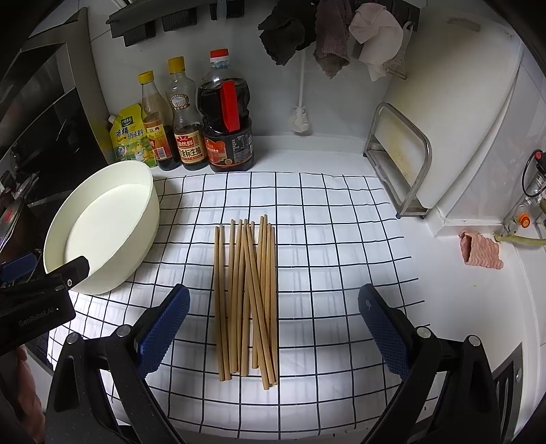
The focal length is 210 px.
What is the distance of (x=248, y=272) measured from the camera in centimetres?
29.5

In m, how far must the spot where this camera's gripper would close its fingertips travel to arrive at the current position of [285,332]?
0.153

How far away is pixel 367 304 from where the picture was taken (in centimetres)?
9.7

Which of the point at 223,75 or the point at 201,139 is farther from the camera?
the point at 201,139

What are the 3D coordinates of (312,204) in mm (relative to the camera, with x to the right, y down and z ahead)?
(68, -52, 372)

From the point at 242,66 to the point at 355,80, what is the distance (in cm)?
24.4

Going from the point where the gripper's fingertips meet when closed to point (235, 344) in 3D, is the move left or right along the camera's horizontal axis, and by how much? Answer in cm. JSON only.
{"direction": "left", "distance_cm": 5.0}

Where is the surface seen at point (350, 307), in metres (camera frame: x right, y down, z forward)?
(0.106, 0.104, 0.268)

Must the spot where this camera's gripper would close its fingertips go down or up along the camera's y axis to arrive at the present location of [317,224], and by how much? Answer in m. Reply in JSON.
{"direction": "up", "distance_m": 0.051}

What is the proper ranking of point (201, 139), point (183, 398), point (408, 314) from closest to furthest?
1. point (183, 398)
2. point (408, 314)
3. point (201, 139)

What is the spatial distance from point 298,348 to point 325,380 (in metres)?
0.057

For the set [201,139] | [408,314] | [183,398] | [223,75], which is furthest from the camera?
[201,139]

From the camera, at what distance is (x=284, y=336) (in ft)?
0.812

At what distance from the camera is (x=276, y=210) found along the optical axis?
0.366m

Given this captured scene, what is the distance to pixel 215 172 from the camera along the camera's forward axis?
1.429ft

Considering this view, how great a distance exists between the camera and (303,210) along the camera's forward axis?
1.198 ft

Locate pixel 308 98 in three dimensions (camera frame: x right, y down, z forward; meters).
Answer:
(0.074, -0.295, 0.388)

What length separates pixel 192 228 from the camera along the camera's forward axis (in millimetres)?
345

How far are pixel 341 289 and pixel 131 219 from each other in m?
0.383

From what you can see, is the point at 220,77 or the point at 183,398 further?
the point at 220,77

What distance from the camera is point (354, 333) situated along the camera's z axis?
245 mm

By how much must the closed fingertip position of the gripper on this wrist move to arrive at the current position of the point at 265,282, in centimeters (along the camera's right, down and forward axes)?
(-1.4, 3.3, 15.9)

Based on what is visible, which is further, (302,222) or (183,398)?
(302,222)

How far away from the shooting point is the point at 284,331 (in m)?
0.252

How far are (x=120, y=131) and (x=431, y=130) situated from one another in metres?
0.668

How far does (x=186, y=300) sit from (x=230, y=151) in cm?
34.0

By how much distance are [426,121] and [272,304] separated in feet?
1.258
